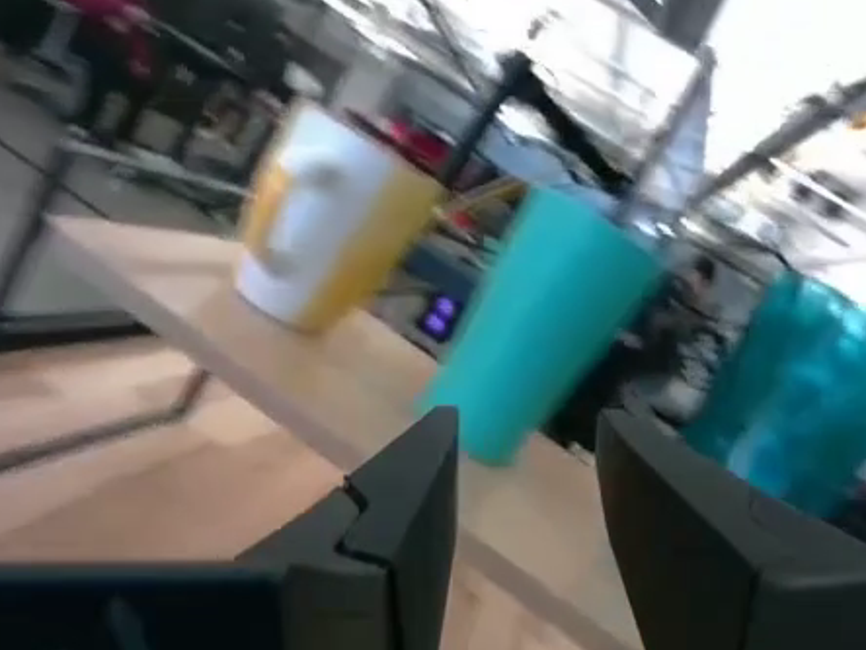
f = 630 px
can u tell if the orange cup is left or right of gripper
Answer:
left
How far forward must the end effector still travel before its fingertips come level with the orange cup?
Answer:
8.1 in
